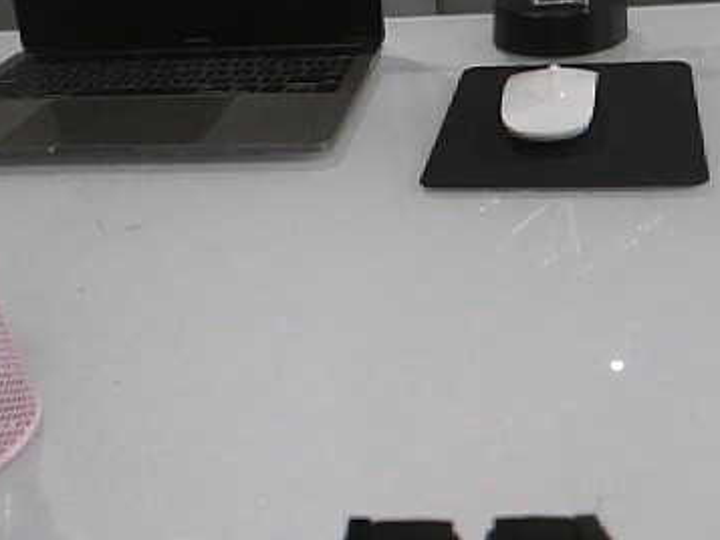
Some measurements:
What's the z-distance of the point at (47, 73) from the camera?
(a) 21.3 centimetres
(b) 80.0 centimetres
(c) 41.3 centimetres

b

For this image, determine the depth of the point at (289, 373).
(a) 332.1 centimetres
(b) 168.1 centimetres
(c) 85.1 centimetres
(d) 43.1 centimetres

d

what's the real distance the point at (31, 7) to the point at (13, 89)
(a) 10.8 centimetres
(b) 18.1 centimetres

a

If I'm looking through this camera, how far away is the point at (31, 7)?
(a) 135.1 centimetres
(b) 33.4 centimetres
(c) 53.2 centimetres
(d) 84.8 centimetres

d

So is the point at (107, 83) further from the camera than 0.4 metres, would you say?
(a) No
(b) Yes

b

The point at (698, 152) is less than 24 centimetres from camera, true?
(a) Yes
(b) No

b

